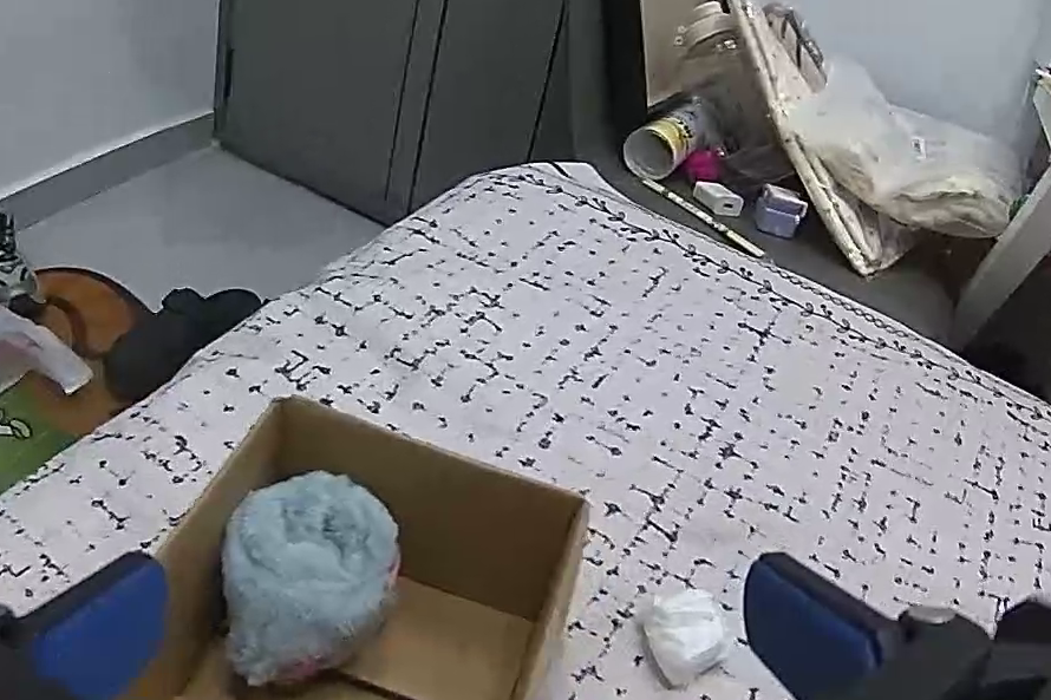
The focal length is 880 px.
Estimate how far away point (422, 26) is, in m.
1.426
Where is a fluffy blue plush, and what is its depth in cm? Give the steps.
Pixel: (311, 586)
Edges: (222, 584), (398, 571)
Size in pixels = sqrt((398 - 222)**2 + (584 - 571)**2) = 176 px
True size ~ 7.6 cm
Depth = focal length * true size / size in pixels = 880 * 7.6 / 176 = 38.0 cm
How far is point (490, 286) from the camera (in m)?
0.665
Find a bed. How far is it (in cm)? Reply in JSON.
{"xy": [765, 391], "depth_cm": 61.7}
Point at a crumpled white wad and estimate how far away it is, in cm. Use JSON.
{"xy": [685, 633], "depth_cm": 40.8}
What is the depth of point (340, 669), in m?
0.386
